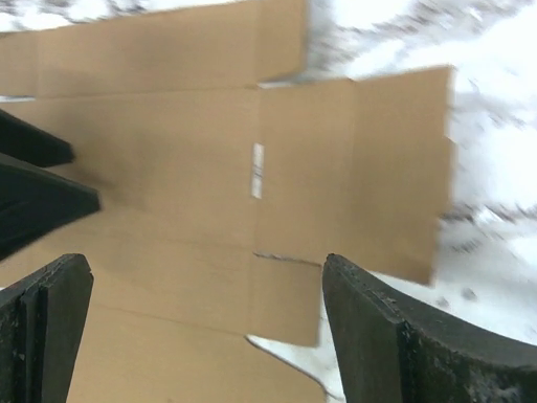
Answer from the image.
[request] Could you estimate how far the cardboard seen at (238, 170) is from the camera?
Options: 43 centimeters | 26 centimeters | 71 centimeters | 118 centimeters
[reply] 26 centimeters
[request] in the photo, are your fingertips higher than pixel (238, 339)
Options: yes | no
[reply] yes
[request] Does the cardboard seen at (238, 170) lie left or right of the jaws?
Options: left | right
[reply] right
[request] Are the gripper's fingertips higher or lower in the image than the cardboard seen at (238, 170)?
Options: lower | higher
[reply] lower
